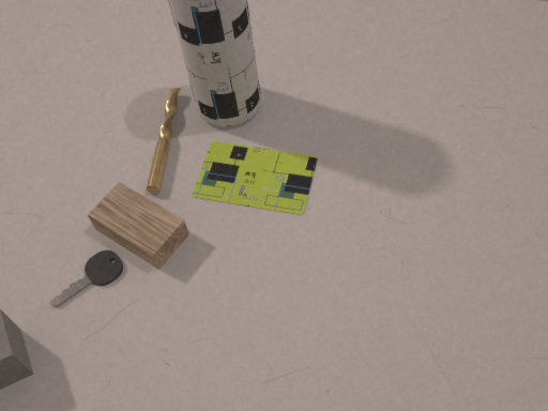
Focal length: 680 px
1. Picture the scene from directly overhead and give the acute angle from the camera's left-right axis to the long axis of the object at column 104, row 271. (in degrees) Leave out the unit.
39
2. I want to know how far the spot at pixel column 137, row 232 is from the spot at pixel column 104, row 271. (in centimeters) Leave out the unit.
4
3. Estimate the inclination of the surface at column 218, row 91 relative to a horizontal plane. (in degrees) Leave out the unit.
90
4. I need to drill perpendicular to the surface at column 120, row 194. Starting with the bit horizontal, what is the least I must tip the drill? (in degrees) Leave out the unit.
90
